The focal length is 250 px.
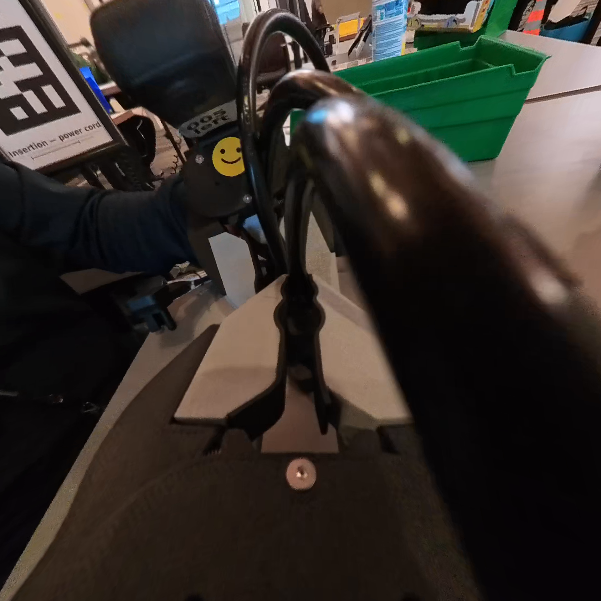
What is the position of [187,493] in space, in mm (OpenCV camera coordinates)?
(-21, 36, 47)

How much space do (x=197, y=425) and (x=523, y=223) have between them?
33.6 centimetres

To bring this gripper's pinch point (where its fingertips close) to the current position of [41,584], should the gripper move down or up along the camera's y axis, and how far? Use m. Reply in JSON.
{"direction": "down", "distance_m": 0.059}

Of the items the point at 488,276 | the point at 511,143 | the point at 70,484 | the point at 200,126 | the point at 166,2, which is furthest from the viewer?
the point at 511,143

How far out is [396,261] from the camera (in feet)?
0.116

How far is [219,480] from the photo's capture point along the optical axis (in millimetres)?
49

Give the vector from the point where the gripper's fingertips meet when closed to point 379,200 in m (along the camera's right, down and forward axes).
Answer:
(0.012, -0.001, -0.115)

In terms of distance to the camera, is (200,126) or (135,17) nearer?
(135,17)

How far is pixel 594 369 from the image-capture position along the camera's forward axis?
0.088 feet

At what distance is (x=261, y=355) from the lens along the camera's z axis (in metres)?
0.082

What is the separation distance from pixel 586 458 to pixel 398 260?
0.029 metres

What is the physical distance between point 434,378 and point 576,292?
249 millimetres

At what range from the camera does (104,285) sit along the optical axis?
1.481 ft

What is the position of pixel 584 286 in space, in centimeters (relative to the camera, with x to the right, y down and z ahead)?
(22.3, -1.1, 19.8)

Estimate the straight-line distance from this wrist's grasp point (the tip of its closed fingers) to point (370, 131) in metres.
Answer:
0.112

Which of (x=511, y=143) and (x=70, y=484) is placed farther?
(x=511, y=143)

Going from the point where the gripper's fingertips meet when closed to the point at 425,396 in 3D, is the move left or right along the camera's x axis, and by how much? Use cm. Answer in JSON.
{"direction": "right", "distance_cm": 1.9}

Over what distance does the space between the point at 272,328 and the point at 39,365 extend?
31.4 cm

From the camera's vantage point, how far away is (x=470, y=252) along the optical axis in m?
0.032

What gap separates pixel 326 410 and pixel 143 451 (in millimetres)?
46

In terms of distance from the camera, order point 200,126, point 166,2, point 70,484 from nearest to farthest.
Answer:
point 166,2 < point 200,126 < point 70,484

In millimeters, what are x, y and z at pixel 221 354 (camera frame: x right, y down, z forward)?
(-26, 18, 82)

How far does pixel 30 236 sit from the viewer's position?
0.908 feet

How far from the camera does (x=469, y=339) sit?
3.1 cm

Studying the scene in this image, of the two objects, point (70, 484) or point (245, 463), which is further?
point (70, 484)

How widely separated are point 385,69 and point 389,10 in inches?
14.10

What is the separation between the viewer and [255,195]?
121 mm
